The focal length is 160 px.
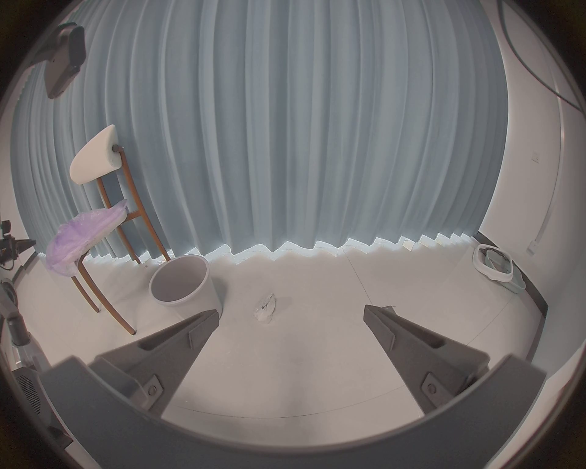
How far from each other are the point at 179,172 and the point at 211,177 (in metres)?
0.156

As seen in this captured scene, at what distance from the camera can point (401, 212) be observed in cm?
78.5

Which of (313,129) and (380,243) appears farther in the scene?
(380,243)

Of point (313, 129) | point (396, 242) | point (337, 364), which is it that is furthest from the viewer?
point (396, 242)

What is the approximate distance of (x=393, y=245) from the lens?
3.034ft

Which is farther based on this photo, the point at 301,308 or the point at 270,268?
the point at 270,268

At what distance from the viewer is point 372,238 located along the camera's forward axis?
874mm

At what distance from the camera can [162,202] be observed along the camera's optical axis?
25.86 inches

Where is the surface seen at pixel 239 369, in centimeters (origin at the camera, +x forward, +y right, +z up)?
(41.1, -17.1, -44.0)

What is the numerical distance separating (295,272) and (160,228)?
800 millimetres

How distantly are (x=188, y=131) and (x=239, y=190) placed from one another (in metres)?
0.362

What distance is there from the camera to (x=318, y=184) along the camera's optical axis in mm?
678

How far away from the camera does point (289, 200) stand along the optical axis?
78.3 centimetres

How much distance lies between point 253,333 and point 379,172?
34.81 inches

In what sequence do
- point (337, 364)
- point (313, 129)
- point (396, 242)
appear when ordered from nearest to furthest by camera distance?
point (337, 364)
point (313, 129)
point (396, 242)

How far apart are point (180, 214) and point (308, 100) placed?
840 mm

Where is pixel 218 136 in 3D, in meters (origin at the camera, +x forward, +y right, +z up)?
(0.527, -0.289, 0.394)

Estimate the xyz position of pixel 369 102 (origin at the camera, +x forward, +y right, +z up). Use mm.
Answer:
(487, 326, 556)

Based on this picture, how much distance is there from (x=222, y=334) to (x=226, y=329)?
2.7cm

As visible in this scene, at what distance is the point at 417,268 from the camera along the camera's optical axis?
74.2 cm

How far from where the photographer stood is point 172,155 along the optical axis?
0.524 metres

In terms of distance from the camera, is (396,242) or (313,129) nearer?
(313,129)

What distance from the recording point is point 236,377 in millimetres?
386
